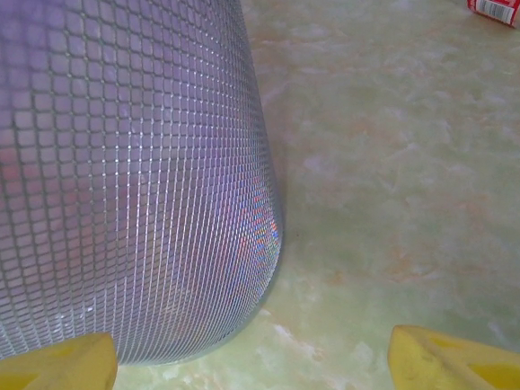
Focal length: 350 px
How far should I advance the hand so its fingertips are level with the bottle seen at (508,8)? Answer: about 282 mm
The gripper should point straight at the bottle seen at (508,8). How far must it move in each in-plane direction? Answer: right: 230 mm, up: 104 mm
